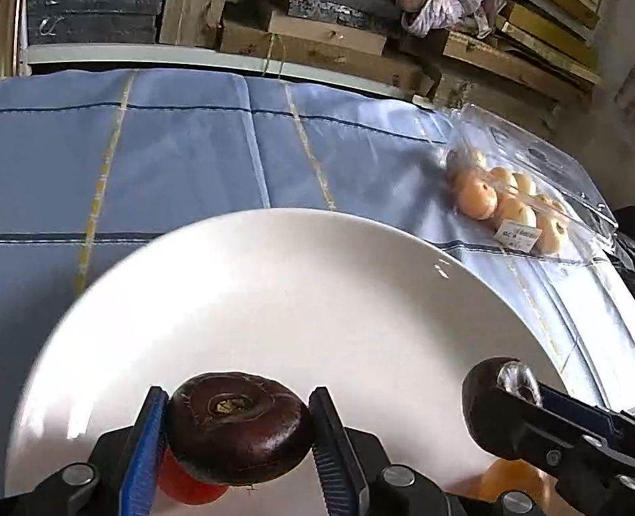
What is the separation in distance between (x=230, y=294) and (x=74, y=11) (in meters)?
1.105

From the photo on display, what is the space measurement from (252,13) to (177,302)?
1.182 m

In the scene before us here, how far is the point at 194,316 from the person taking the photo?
174 mm

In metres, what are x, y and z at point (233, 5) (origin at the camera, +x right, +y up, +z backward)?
(-0.215, 0.771, -1.057)

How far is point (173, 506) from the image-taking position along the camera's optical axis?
4.79 inches

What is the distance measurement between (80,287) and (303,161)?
0.198 meters

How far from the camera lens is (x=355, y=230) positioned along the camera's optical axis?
0.727 feet

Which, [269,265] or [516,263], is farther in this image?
[516,263]

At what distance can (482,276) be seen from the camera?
291 millimetres

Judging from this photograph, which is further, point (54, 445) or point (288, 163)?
point (288, 163)

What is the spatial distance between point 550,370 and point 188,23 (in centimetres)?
114.7

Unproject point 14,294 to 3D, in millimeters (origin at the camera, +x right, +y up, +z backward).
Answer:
(-149, -16, -162)

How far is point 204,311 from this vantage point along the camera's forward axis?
0.583 ft

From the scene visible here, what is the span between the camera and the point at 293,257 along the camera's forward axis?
208mm

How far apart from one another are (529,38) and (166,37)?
3.611 feet

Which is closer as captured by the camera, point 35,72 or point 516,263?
point 516,263

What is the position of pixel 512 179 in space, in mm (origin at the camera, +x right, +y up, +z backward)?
(191, 78, -362)

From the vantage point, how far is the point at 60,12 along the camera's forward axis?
800 mm

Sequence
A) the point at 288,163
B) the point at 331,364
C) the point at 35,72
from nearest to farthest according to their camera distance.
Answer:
the point at 331,364 < the point at 288,163 < the point at 35,72

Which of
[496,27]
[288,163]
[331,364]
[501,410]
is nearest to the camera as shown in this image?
[501,410]

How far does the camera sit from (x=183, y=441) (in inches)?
3.71

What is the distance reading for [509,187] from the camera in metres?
0.352

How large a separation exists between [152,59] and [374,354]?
1.094 metres
